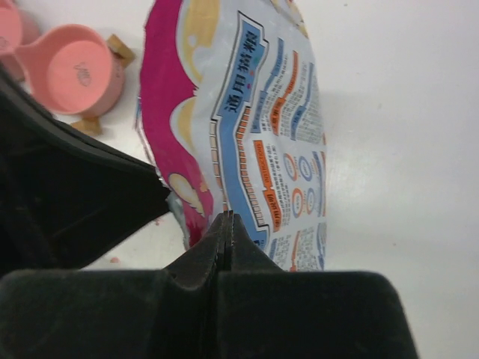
Seen from the camera, the scoop at pixel <73, 74> lies at a depth of 44 cm.
In the photo, the scoop at pixel <73, 74> is found to the left of the gripper.
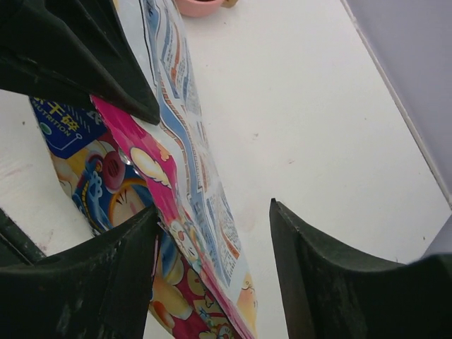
Seen from the camera, the bag at pixel <120, 164> lies at a depth of 20 cm.
In the photo, the shallow pink bowl at pixel <198, 12> is found to the left of the gripper.
